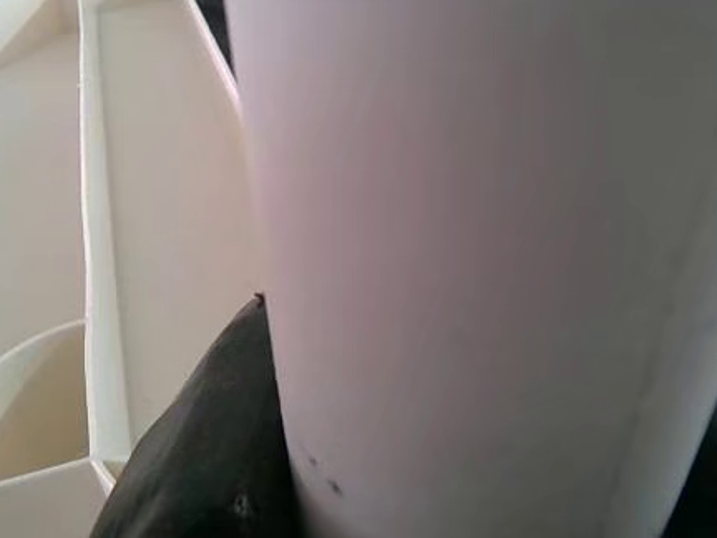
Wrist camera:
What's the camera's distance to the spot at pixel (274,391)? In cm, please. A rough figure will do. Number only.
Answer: 6
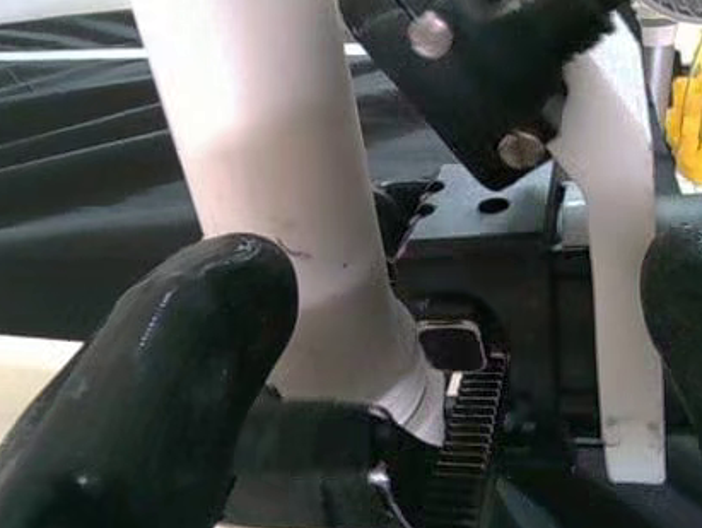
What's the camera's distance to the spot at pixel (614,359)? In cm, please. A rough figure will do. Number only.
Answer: 11
